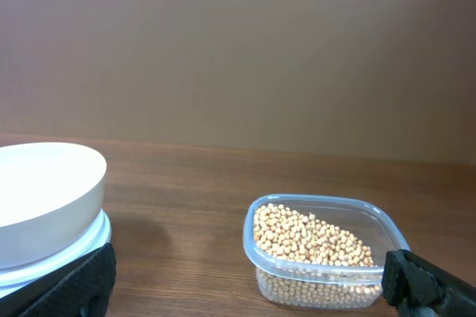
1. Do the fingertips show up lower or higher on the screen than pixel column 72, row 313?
higher
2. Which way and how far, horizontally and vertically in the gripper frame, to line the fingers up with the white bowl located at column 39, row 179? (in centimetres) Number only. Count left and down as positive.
[26.8, 9.8]
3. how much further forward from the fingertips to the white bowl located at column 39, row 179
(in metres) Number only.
0.234
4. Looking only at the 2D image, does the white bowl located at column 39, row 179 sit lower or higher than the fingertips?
higher
